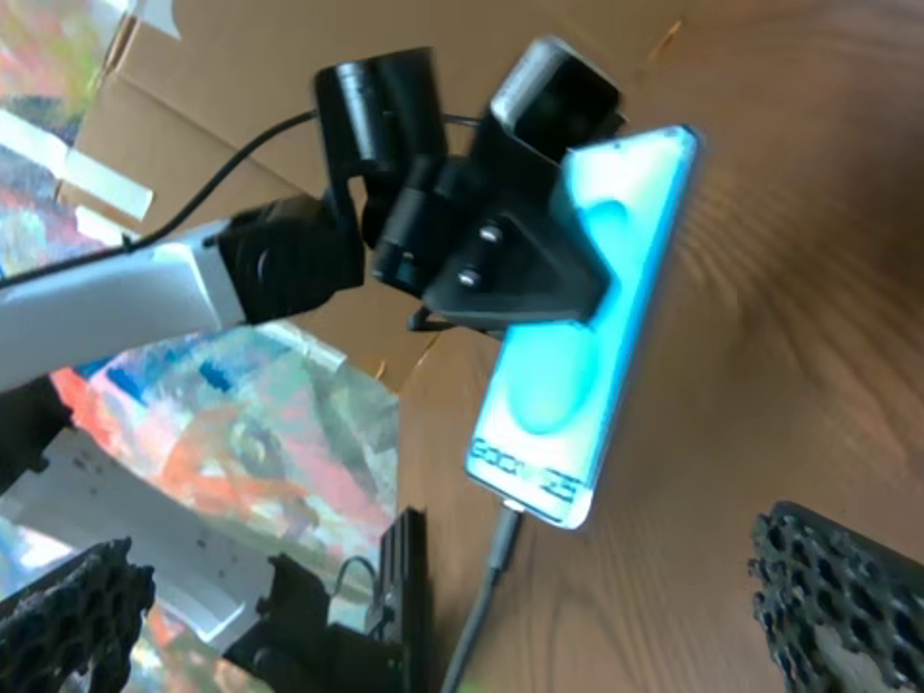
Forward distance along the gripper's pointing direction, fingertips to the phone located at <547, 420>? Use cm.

12.3

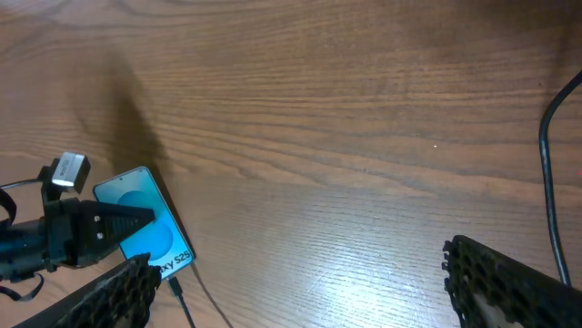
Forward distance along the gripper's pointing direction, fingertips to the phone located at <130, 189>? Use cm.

25.5

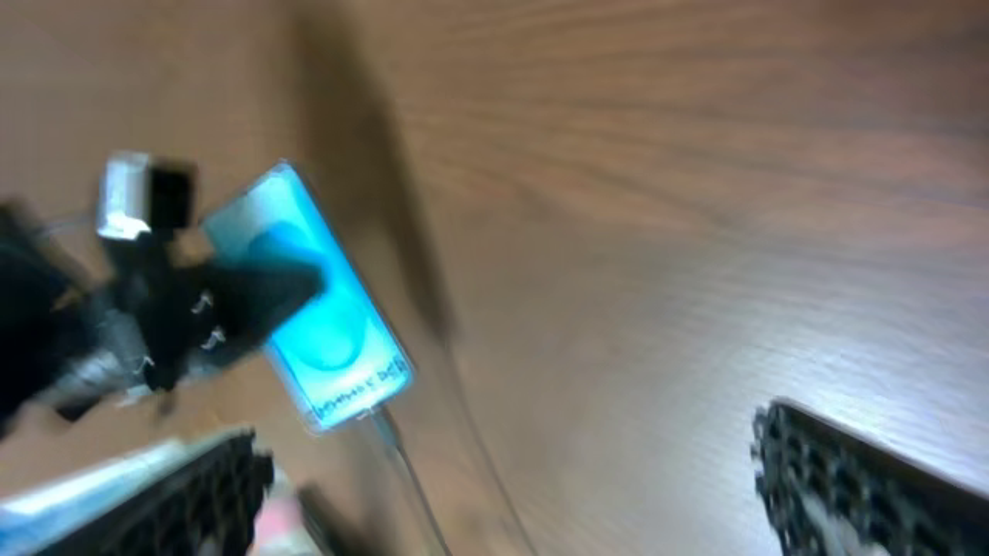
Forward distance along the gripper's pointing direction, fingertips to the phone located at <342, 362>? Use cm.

17.7

